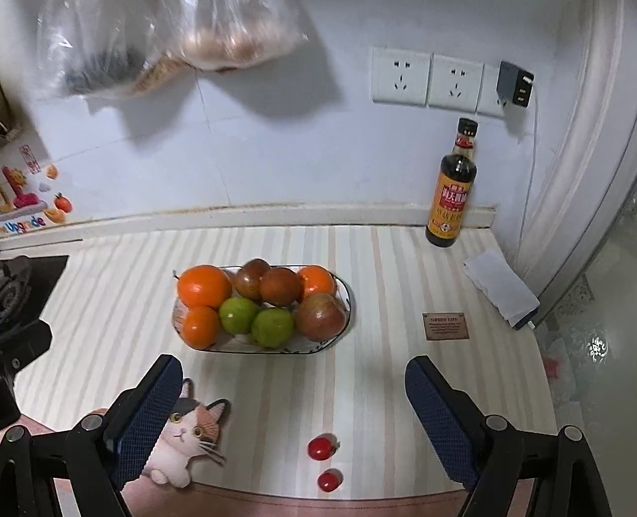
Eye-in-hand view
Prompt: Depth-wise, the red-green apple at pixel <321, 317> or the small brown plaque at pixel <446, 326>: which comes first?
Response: The red-green apple.

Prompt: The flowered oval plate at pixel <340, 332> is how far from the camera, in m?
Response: 0.415 m.

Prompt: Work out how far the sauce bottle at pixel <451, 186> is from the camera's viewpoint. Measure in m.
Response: 0.460 m.

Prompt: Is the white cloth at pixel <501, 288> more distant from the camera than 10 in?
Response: Yes.

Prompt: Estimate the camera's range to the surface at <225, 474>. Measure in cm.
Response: 30.3 cm.

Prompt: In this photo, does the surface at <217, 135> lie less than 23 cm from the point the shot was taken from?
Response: No.

